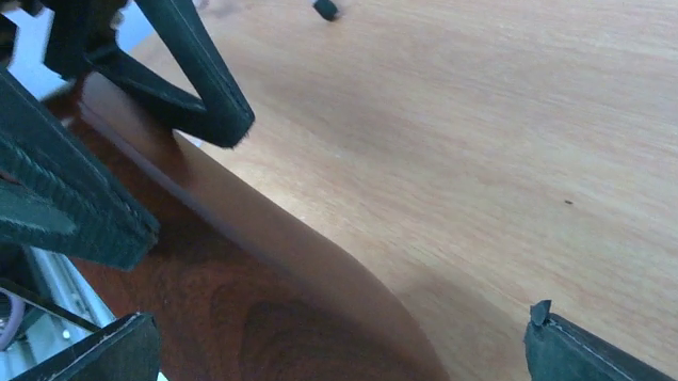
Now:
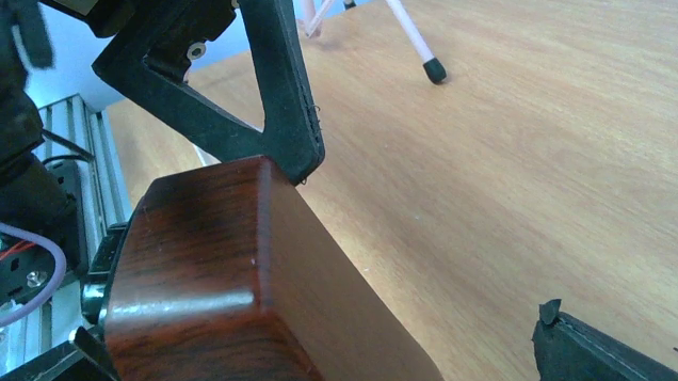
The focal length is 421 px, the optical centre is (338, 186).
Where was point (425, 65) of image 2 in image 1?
[315, 5]
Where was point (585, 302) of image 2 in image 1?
[492, 186]
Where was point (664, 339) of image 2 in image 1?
[557, 197]
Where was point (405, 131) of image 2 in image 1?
[311, 77]
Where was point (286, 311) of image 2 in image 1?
moved
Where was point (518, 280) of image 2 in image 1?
[434, 184]
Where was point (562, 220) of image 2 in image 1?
[463, 118]
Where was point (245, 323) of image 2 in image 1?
moved
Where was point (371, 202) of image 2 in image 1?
[294, 154]
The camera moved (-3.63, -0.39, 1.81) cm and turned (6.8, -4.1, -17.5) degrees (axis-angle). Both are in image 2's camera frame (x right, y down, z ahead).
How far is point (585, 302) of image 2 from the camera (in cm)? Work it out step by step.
In image 1: (492, 186)
Lens distortion: small
With the camera's turn undone = (492, 186) rotated by (-6.8, 4.1, 17.5) degrees = (514, 289)
Disparity in x = 514 - 585 = -71 px
Pixels from centre = 514 - 338 = 176 px
Depth = (focal length · move right - pixels from centre · move ahead) / disparity = (421 · (-3.63) - 176 · 1.81) / (-71) = (-1528.23 - 318.56) / (-71) = -1846.79 / (-71) = 26.0 cm
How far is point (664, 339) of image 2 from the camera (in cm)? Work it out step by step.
In image 1: (557, 197)
Lens distortion: small
With the camera's turn undone = (557, 197) rotated by (-6.8, 4.1, 17.5) degrees = (579, 323)
Disparity in x = 579 - 664 = -85 px
Pixels from centre = 579 - 338 = 241 px
Depth = (focal length · move right - pixels from centre · move ahead) / disparity = (421 · (-3.63) - 241 · 1.81) / (-85) = (-1528.23 - 436.21) / (-85) = -1964.44 / (-85) = 23.1 cm
